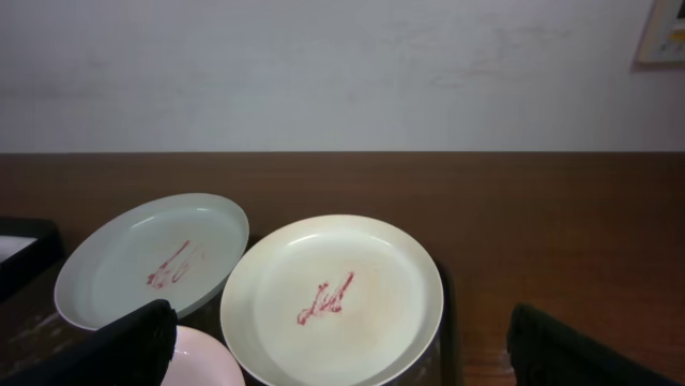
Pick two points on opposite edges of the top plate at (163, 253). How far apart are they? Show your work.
Physical size: about 18.4 cm
Edges: (60, 273), (246, 246)
Size in the image = sqrt((246 - 60)^2 + (273 - 246)^2) = 188 px
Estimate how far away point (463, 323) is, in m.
0.295
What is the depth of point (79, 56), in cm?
61.1
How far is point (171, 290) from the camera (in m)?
0.338
